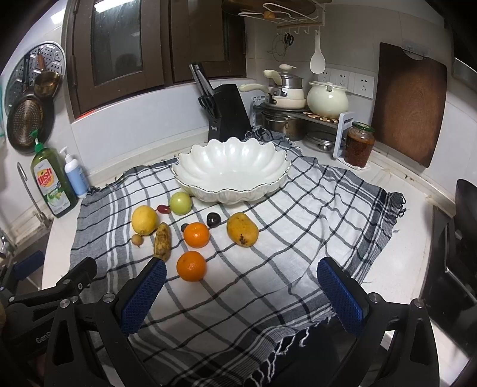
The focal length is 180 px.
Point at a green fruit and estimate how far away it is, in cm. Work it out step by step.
Location: (179, 203)
Edges: (175, 193), (186, 213)
Size in the image = sqrt((186 - 175)**2 + (213 - 193)**2) = 23 px
True size ~ 4.7 cm
Distance = focal length * true size / size in the image = 180 * 4.7 / 23 = 36.8 cm
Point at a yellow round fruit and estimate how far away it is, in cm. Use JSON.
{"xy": [145, 216], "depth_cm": 31.4}
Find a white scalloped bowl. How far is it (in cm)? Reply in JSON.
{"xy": [234, 171], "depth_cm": 50.9}
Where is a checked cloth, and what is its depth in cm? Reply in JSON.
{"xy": [211, 331], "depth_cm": 20.2}
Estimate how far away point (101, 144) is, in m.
0.478
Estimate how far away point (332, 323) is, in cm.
19.8
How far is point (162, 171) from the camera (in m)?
0.535
